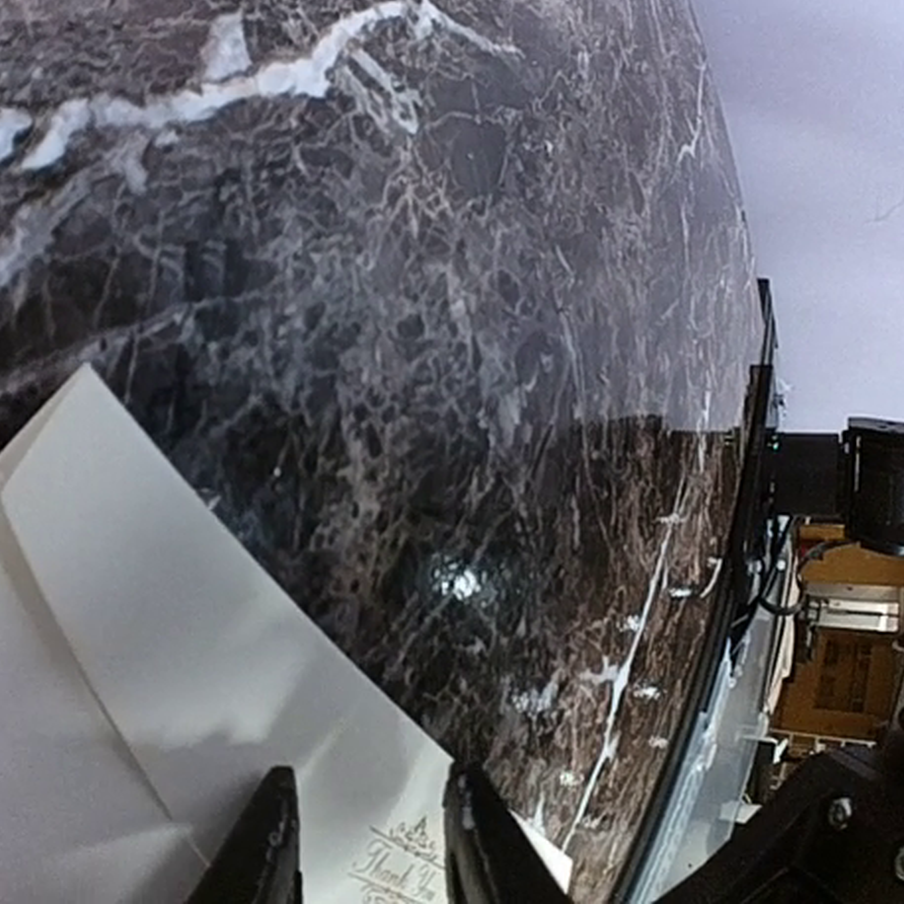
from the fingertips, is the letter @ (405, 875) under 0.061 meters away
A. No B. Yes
B
